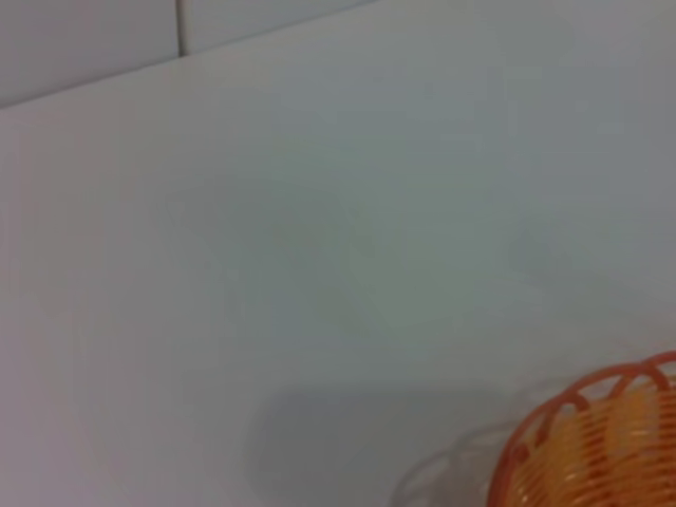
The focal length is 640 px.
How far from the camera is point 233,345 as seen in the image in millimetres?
259

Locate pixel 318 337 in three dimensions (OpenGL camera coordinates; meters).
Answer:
(-0.005, -0.034, -0.266)

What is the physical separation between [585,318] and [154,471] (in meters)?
0.19

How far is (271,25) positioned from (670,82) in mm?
261

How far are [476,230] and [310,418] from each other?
132 millimetres

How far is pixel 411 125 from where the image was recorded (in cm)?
36.5

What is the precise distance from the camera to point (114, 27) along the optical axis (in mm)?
333

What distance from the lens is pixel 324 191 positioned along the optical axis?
32.3cm

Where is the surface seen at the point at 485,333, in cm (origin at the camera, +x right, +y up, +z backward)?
(6.6, -3.3, -27.7)

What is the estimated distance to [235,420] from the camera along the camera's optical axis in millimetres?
238

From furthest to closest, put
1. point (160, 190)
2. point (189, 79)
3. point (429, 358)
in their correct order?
point (189, 79) > point (160, 190) > point (429, 358)

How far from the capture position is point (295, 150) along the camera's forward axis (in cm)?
34.0

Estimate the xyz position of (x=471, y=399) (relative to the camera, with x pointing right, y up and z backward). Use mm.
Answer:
(55, -57, -255)

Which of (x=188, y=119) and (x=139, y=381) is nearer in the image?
(x=139, y=381)

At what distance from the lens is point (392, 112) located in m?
0.37

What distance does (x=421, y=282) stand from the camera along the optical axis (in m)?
0.29

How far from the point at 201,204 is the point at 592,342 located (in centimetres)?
18.7

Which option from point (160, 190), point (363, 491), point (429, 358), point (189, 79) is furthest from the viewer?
point (189, 79)

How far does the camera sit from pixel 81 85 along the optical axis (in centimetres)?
34.7

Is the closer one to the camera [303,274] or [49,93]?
[303,274]

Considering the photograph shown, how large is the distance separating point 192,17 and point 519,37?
221 mm

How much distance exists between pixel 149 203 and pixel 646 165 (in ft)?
0.89

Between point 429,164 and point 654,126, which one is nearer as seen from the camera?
point 429,164
